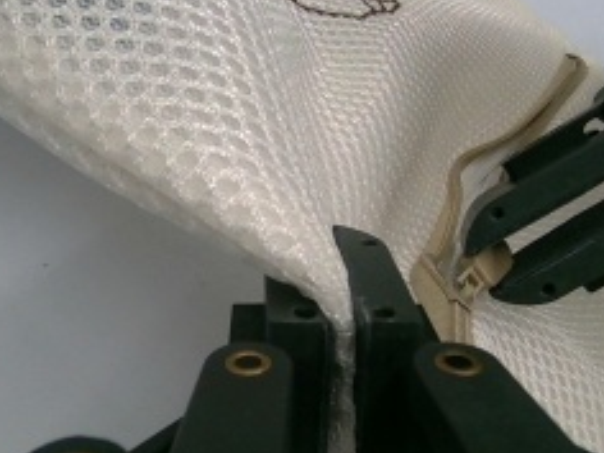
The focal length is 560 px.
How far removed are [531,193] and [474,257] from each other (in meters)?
0.017

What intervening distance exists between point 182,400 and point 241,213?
0.058 metres

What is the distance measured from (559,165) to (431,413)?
6.9 centimetres

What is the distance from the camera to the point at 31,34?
7.9 centimetres

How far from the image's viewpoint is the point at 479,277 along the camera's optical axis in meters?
0.119

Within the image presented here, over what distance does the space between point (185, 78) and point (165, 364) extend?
66 mm

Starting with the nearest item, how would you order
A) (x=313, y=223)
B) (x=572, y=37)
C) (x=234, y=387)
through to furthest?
(x=234, y=387) < (x=313, y=223) < (x=572, y=37)

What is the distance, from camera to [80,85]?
80 mm

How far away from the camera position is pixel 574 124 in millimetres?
123

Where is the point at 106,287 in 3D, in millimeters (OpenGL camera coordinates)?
(-45, -14, -125)

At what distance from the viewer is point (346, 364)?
80 millimetres

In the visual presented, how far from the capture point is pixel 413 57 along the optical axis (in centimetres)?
17.8

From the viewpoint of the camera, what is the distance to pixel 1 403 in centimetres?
10.2

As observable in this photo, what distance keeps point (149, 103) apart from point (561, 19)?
0.327 metres

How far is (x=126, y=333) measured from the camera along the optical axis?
121mm

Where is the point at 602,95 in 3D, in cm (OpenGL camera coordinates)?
(6.7, 2.9, -13.0)

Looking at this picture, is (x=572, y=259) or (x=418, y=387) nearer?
(x=418, y=387)

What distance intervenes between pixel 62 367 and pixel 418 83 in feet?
0.424

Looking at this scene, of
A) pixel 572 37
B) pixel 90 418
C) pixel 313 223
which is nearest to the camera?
pixel 313 223

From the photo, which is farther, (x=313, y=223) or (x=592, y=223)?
(x=592, y=223)

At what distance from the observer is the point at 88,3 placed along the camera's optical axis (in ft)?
0.270

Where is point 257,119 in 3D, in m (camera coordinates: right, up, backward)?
(-0.007, 0.017, -0.089)

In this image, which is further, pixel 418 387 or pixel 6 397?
pixel 6 397
